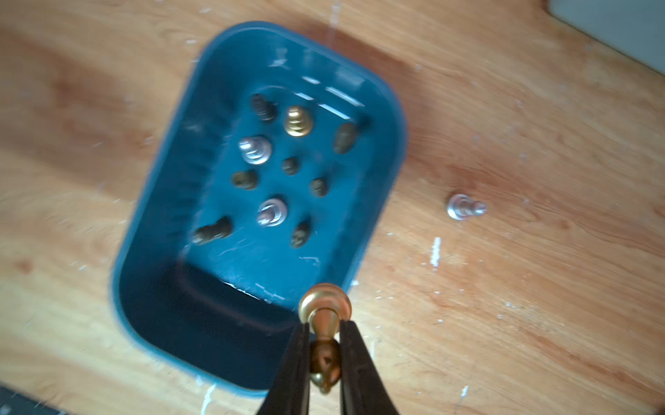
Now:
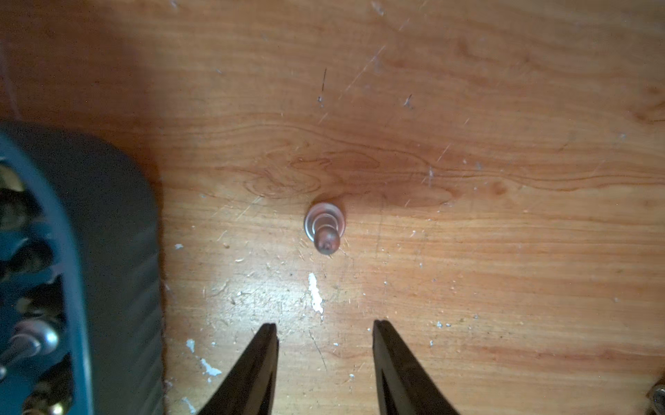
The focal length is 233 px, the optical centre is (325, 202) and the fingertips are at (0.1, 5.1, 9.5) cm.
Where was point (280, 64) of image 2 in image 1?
[460, 113]
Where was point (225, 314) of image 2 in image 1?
[375, 245]
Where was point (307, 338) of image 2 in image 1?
[420, 281]
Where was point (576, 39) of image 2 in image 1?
[623, 154]
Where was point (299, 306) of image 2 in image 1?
[423, 257]
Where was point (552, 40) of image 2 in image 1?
[610, 151]
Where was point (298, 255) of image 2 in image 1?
[433, 222]
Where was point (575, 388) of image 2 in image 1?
[593, 395]
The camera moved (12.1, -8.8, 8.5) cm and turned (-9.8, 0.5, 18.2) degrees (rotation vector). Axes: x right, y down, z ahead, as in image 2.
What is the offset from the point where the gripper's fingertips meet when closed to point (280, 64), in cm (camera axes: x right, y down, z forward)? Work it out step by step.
Same point in image 1: (460, 113)
Lens distortion: small
Corrected for the turn = (460, 113) rotated by (9.8, -0.5, -18.2) degrees = (427, 22)
Parallax in x = 427 − 280 = 147 px
Pixels from centre = 427 − 325 = 102 px
Depth = (focal length × move right − pixels from centre × move ahead) / parallax = (233 × 12.1 − 102 × 8.5) / 147 = (2819.3 − 867) / 147 = 1952.3 / 147 = 13.3 cm
Right of the camera ≈ -2.6 cm
Down from the camera ≈ -7.4 cm
From the fingertips = (right, down, depth) − fingertips = (-2.6, -7.4, 13.3) − (0.1, 5.1, 9.5) = (-2.7, -12.5, 3.8) cm
Would the fingertips close on that exact spot? no
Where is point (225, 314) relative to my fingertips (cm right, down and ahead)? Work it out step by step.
Same point in image 1: (375, 245)
Lens distortion: small
Corrected for the turn = (375, 245) rotated by (9.8, -0.5, -18.2) degrees = (377, 188)
Parallax in x = 377 − 225 = 152 px
Pixels from centre = 377 − 325 = 52 px
Depth = (focal length × move right − pixels from centre × move ahead) / parallax = (233 × 12.1 − 52 × 8.5) / 152 = (2819.3 − 442) / 152 = 2377.3 / 152 = 15.6 cm
Right of the camera ≈ -6.8 cm
Down from the camera ≈ 7.1 cm
From the fingertips = (right, down, depth) − fingertips = (-6.8, 7.1, 15.6) − (0.1, 5.1, 9.5) = (-6.9, 2.0, 6.1) cm
Would the fingertips close on that exact spot? no
